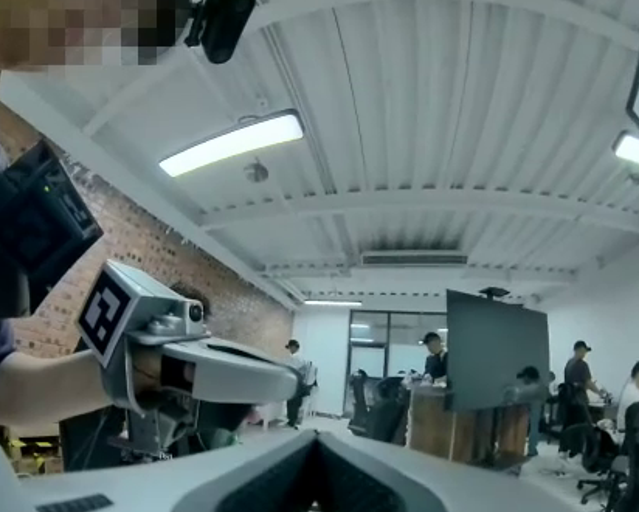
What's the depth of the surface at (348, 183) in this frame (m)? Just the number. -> 2.42
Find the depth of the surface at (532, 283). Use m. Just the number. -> 3.50
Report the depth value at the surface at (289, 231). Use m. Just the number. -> 3.32
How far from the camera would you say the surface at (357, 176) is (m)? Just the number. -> 2.32
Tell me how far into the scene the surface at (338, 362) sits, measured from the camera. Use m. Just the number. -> 4.32
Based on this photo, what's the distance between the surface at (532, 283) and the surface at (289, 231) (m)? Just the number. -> 4.46
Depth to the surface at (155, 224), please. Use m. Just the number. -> 2.28
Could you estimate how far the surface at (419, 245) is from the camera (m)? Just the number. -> 3.30
